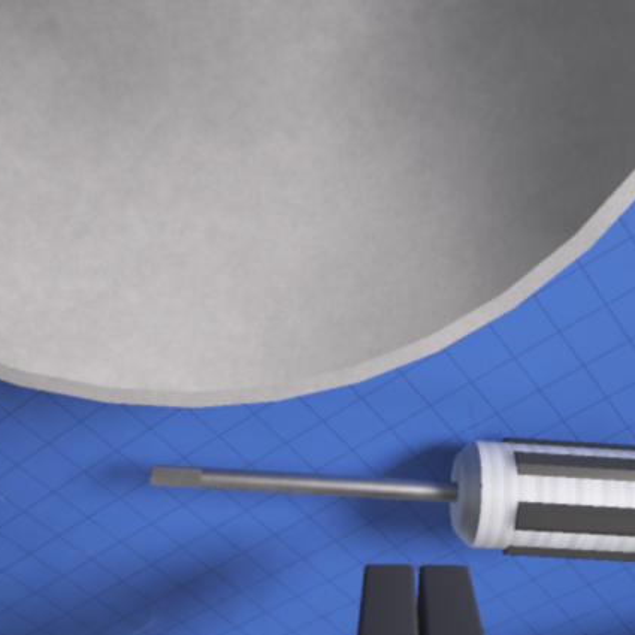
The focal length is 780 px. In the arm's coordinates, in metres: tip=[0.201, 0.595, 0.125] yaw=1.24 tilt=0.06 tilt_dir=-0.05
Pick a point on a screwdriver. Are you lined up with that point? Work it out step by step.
Screwdriver: at (510, 496)
Where the gripper would land: (407, 481)
Gap right in the picture ≈ 0.018 m
Gap up in the picture ≈ 0.015 m
Picture right, in the arm's axes = (cos(yaw), sin(yaw)) = (cos(1.24), sin(1.24)) = (0.325, 0.946)
Picture up, in the arm's axes = (-sin(yaw), cos(yaw)) = (-0.946, 0.325)
Move = gap right * picture right + gap up * picture up = 0.018 * (0.325, 0.946) + 0.015 * (-0.946, 0.325) = (-0.008, 0.022) m
New position = tip + move = (0.201, 0.595) + (-0.008, 0.022) = (0.193, 0.617) m
Length of the move = sqrt((-0.008)^2 + 0.022^2) = 0.023 m
Lined up (within 0.02 m)? 0.023 >= 0.02, so no
